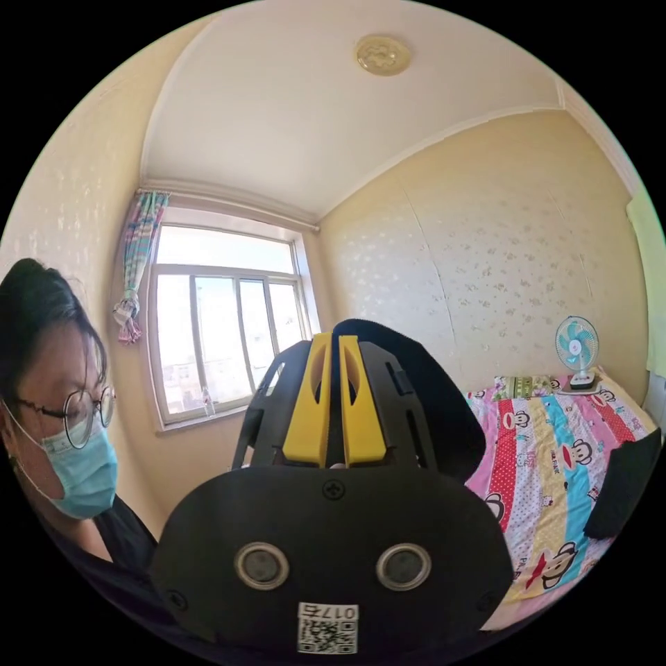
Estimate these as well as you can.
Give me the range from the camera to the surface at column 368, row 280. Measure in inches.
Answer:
83.5
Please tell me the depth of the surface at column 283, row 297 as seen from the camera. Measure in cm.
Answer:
236.0
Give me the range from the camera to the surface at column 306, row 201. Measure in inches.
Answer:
87.4
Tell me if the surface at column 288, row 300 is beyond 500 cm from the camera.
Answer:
no
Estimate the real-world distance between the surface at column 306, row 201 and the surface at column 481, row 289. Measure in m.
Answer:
2.315
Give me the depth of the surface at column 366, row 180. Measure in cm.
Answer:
193.3
